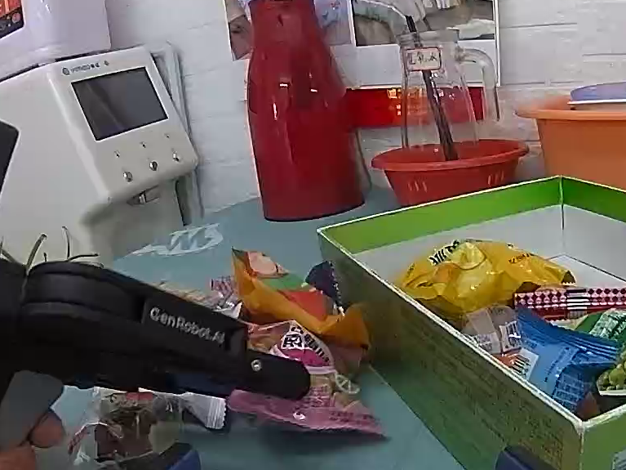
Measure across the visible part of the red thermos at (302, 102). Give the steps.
Actual size: about 12.6 cm
Edge pixels: (247, 112), (345, 96)
Size in the image = sqrt((345 - 247)^2 + (112 - 96)^2) = 99 px
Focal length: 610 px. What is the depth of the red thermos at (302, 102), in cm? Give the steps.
Depth = focal length * actual size / size in the image = 610 * 12.6 / 99 = 77.6 cm
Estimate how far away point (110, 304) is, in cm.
18.4
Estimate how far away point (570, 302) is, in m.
0.284
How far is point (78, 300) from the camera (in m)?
0.179
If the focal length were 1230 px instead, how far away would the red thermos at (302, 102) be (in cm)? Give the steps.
Depth = focal length * actual size / size in the image = 1230 * 12.6 / 99 = 156.5 cm
